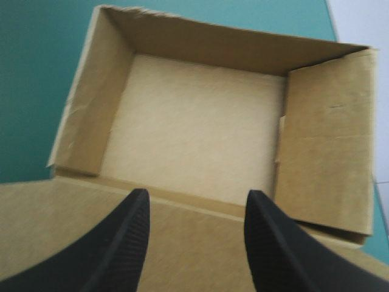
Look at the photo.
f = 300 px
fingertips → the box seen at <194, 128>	26.9 cm
